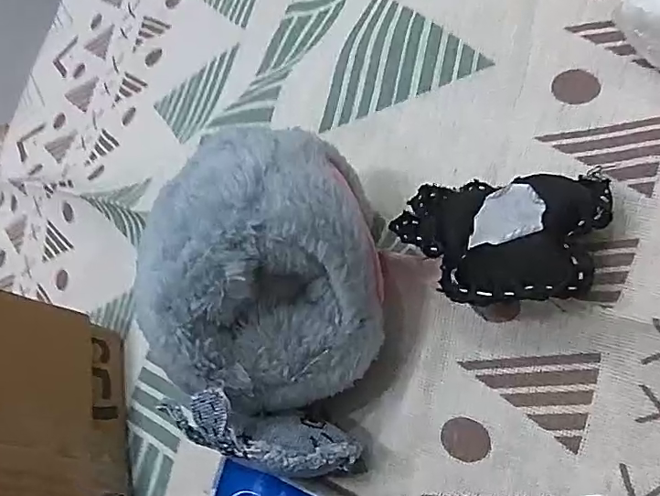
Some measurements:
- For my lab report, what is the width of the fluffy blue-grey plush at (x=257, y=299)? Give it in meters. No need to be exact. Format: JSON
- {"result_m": 0.07}
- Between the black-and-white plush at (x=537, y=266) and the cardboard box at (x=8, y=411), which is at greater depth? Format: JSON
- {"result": "cardboard box"}
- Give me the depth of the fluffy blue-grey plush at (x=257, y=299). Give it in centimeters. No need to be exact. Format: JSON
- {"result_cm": 20}
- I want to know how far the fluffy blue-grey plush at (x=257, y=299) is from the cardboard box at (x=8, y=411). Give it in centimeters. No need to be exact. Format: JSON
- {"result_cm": 15}
